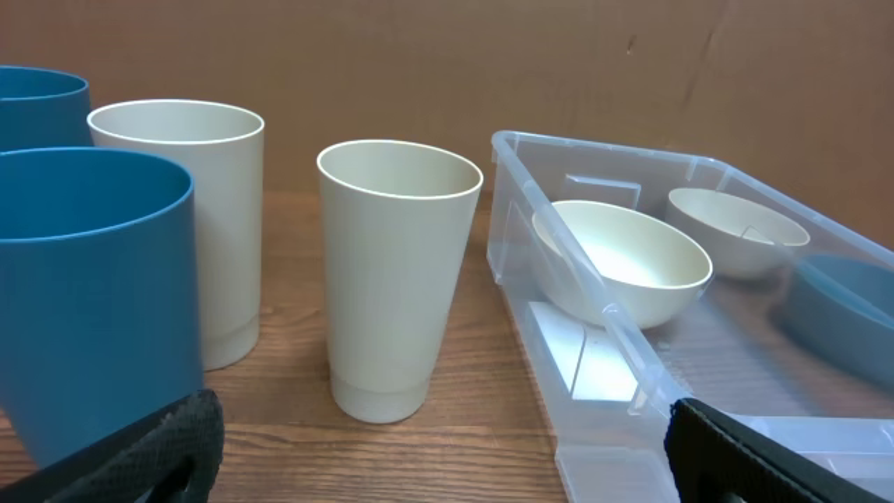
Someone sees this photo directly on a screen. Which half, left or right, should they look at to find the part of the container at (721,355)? Right
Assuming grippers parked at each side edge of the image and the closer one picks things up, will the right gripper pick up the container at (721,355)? Yes
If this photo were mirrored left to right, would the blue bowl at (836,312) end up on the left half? Yes
